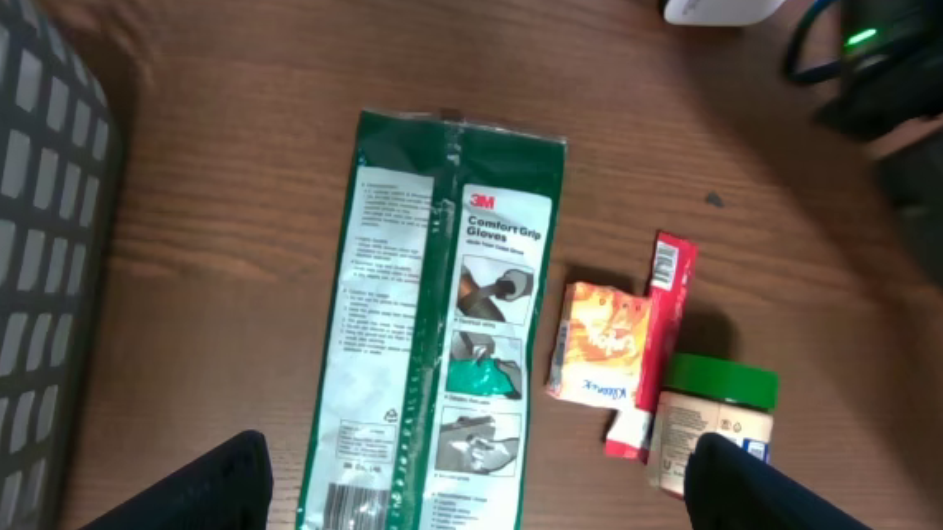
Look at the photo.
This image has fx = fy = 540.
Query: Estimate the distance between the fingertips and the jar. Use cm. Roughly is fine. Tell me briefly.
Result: Around 26cm, I'd say.
